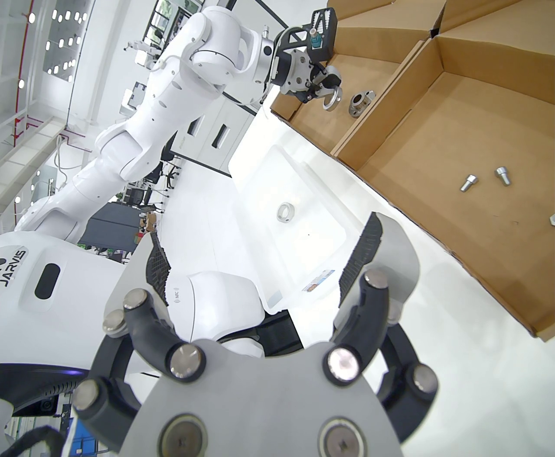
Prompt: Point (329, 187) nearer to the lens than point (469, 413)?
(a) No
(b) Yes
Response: (a)

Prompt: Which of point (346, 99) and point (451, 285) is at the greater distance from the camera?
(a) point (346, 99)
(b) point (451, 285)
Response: (a)

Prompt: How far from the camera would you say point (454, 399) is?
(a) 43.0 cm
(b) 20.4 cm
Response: (b)

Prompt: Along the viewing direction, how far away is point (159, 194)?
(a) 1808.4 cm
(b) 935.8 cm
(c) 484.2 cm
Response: (c)

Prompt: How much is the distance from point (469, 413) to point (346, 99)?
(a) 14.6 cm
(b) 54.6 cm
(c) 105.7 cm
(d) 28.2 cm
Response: (b)

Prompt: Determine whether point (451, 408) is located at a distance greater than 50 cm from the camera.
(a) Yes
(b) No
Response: (b)

